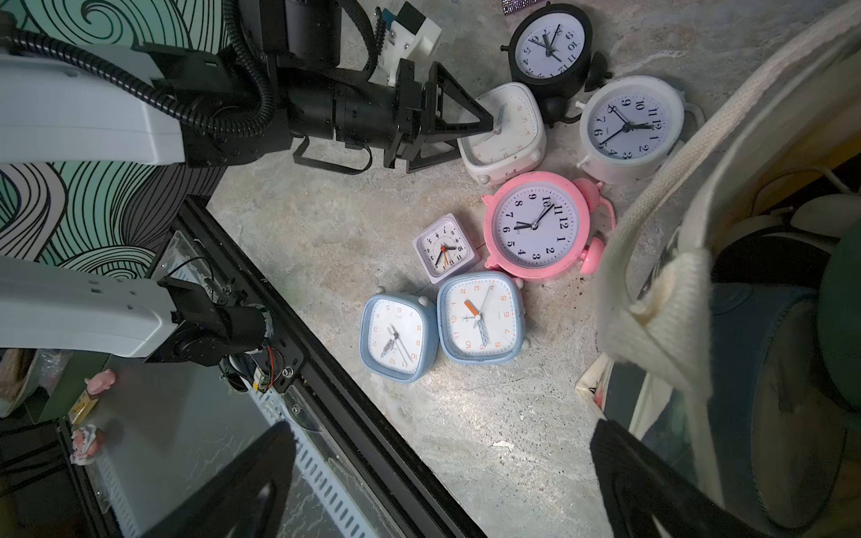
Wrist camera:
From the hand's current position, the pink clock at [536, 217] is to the right.
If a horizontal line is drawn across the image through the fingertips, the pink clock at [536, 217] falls above it.
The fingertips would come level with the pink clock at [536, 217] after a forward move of 25.2 cm.
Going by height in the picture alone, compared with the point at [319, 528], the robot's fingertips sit higher.
